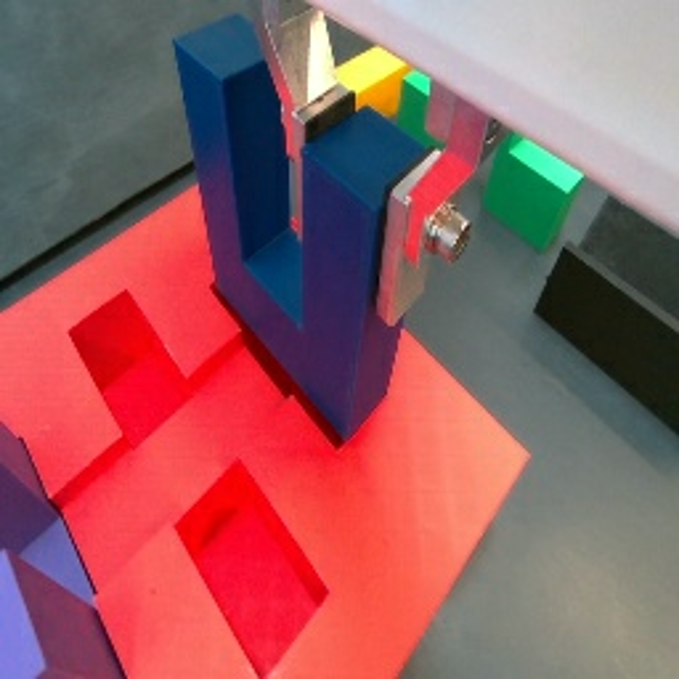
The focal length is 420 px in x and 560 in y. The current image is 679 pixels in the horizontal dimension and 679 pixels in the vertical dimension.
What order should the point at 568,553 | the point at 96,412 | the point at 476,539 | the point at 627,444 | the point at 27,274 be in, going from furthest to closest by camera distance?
1. the point at 27,274
2. the point at 627,444
3. the point at 568,553
4. the point at 96,412
5. the point at 476,539

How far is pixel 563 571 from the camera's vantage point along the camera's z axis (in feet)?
0.716

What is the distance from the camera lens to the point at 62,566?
17.3 centimetres

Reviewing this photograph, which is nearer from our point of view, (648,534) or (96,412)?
(96,412)

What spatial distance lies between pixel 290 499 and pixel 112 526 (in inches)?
3.10

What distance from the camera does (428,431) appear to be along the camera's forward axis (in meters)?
0.195

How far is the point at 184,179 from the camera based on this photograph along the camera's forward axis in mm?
362

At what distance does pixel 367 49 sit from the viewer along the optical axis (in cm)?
46.4

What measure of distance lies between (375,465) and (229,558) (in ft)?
0.280

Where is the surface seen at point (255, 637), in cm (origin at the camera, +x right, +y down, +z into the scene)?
(-3.5, 10.4, 19.4)

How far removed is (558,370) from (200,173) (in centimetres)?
24.2

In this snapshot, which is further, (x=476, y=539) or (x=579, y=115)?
(x=476, y=539)

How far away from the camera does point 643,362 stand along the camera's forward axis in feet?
0.835

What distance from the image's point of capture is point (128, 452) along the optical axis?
199 millimetres

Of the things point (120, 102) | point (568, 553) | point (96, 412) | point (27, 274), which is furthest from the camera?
point (120, 102)

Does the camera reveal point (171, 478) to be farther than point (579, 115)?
Yes

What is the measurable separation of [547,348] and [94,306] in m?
0.287

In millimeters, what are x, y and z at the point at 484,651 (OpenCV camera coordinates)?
(74, 113, 201)

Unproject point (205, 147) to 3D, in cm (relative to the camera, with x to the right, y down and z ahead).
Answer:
(-5.2, -6.1, 17.1)

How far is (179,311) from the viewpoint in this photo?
0.225 m

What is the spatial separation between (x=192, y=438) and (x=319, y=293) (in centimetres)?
9.2

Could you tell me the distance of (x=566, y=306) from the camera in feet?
0.917

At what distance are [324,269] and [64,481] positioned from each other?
13.6 centimetres
